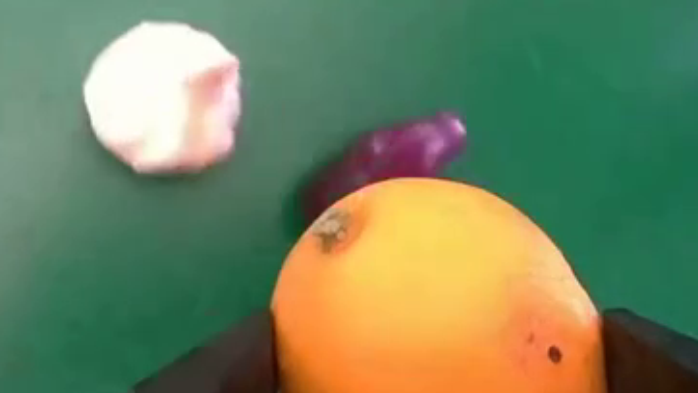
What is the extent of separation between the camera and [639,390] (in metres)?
0.09

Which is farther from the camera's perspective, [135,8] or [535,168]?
[535,168]

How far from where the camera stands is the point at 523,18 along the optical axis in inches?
8.28

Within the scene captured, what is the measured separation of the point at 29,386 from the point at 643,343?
13.5cm

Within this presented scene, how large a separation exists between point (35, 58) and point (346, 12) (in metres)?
0.08

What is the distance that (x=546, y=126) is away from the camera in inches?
8.30

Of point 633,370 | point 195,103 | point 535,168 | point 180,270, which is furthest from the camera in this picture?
point 535,168

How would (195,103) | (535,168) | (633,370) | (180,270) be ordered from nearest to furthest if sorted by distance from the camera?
(633,370), (195,103), (180,270), (535,168)

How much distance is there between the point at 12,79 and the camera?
15.2 centimetres

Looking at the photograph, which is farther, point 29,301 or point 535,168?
point 535,168

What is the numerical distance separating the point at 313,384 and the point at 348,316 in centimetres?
1.2

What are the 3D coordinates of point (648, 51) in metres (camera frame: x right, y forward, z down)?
(0.112, 0.231, -0.054)

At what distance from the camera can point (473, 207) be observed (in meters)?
0.10

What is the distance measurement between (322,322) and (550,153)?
5.50 inches

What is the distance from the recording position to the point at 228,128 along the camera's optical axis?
15.2 centimetres

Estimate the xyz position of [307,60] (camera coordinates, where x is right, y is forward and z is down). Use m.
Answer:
(-0.011, 0.180, -0.038)

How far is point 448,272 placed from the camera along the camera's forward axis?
0.308 ft

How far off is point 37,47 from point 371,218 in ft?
0.33

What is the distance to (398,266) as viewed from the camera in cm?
9.5

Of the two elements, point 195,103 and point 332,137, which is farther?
point 332,137

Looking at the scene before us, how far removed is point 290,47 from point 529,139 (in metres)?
0.09

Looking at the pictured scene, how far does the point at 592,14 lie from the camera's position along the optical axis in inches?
8.75

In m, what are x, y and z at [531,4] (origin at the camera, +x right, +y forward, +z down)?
(0.062, 0.212, -0.064)
